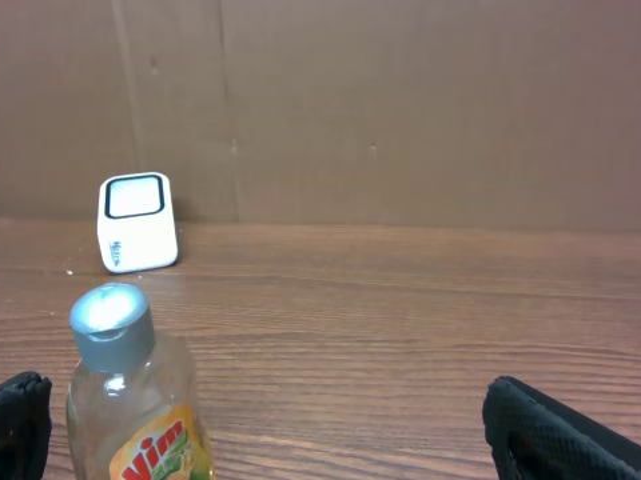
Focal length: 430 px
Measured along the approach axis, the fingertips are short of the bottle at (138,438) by 5.8cm.
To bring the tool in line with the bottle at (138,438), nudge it left.
